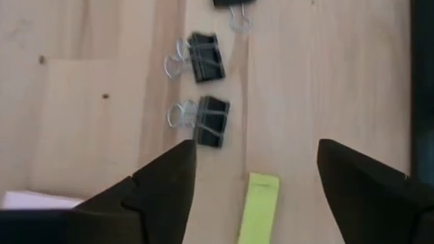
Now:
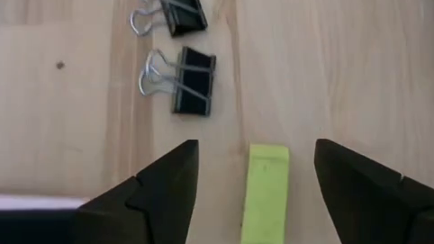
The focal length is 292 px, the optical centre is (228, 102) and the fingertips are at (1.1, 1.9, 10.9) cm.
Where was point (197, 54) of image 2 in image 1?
[215, 99]
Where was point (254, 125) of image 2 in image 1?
[254, 158]
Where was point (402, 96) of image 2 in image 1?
[367, 145]
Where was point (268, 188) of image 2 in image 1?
[260, 208]
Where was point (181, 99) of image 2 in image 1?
[200, 133]
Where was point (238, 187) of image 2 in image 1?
[238, 205]
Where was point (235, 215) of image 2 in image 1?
[234, 226]
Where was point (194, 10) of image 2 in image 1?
[215, 63]
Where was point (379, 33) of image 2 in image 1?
[355, 93]
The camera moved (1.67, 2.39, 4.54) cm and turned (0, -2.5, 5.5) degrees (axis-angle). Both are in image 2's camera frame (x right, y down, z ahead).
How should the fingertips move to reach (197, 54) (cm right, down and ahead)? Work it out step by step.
Match in image 1: (215, 99)
Lens distortion: small
Corrected for the turn = (215, 99) rotated by (0, 2.5, -5.5) degrees = (228, 100)
Parallax in y = 100 - 54 = 46 px
Pixels from centre = 100 - 102 = -2 px
Depth = (focal length * move down - pixels from centre * move ahead) / parallax = (292 * 2.39 - (-2) * 4.54) / 46 = (697.88 - (-9.08)) / 46 = 706.96 / 46 = 15.4 cm
Right of the camera = (x - centre x) * depth / focal length = (197 - 228) * 15.4 / 292 = -1.6 cm
Down from the camera = (y - centre y) * depth / focal length = (54 - 102) * 15.4 / 292 = -2.5 cm
Offset = (right, down, depth) - fingertips = (-1.6, -2.5, 15.4) - (1.1, 1.9, 10.9) = (-2.7, -4.4, 4.5) cm
Is that point where the fingertips would close? no
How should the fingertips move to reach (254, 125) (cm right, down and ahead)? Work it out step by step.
Match in image 1: (254, 158)
Lens distortion: small
Corrected for the turn = (254, 158) rotated by (0, 2.5, -5.5) degrees = (272, 155)
Parallax in y = 155 - 125 = 30 px
Pixels from centre = 155 - 102 = 53 px
Depth = (focal length * move down - pixels from centre * move ahead) / parallax = (292 * 2.39 - 53 * 4.54) / 30 = (697.88 - 240.62) / 30 = 457.26 / 30 = 15.2 cm
Right of the camera = (x - centre x) * depth / focal length = (254 - 228) * 15.2 / 292 = 1.4 cm
Down from the camera = (y - centre y) * depth / focal length = (125 - 102) * 15.2 / 292 = 1.2 cm
Offset = (right, down, depth) - fingertips = (1.4, 1.2, 15.2) - (1.1, 1.9, 10.9) = (0.3, -0.7, 4.3) cm
Is that point where the fingertips would close? no
